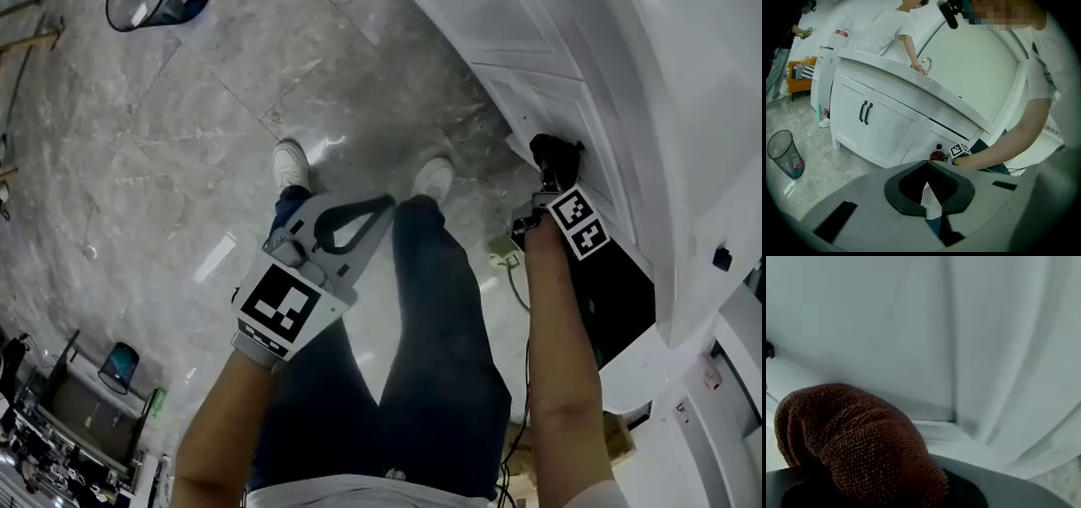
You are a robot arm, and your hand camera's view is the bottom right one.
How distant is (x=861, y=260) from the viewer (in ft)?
0.078

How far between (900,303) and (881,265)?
1.1cm

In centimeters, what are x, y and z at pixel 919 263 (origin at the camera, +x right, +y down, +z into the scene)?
(0.0, -2.3, 2.5)

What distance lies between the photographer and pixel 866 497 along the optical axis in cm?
6.3

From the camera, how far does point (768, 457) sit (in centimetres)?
57.4

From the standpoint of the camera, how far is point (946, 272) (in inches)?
1.01

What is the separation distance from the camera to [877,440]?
0.250 feet

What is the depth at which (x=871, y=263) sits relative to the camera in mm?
24

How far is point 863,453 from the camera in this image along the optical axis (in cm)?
7.2

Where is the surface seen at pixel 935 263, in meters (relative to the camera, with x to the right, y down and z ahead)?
(0.004, -0.023, 0.024)

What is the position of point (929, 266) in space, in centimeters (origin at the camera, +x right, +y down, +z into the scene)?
(0.2, -2.3, 2.5)

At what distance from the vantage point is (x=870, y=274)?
26mm

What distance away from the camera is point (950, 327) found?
3.7 centimetres
